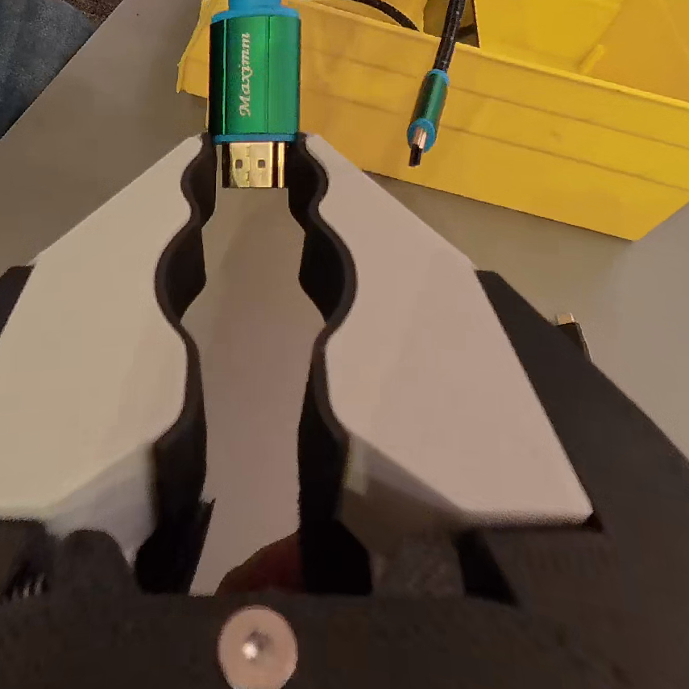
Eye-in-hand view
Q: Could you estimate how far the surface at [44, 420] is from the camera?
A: Around 7.1 cm
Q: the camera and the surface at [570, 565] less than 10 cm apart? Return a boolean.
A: True
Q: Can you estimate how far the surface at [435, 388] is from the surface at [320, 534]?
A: Around 19.4 cm
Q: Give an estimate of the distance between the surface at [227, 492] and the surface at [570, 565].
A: Around 20.7 cm
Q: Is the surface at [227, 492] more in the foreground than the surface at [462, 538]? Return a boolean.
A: False
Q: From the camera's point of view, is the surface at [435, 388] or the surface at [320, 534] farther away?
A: The surface at [320, 534]
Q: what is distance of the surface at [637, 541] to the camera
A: Around 7.1 cm
